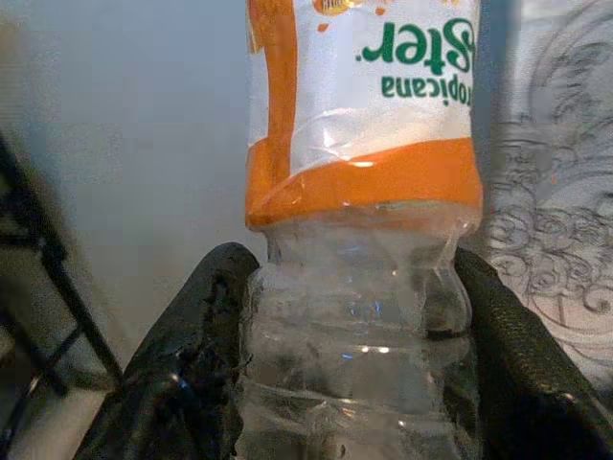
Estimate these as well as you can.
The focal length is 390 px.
What's the camera depth reading for the surface at x=480, y=316? Roughly is fine. Write numbers in words.
Answer: Seven centimetres
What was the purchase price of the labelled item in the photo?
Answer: The photo cannot show this.
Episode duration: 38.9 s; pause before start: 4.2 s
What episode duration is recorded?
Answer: The recorded episode duration is 38.9 s.
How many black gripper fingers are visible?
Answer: Two fingers.
What's the distance to the bottle located at x=359, y=192 from the camera position? Roughly is fine. Write numbers in words.
Answer: Six centimetres
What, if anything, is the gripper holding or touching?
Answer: The gripper is holding a clear plastic bottle between its two black fingers.
Need to know if the surface at x=565, y=319 is further from the camera than the surface at x=452, y=361.
Answer: Yes
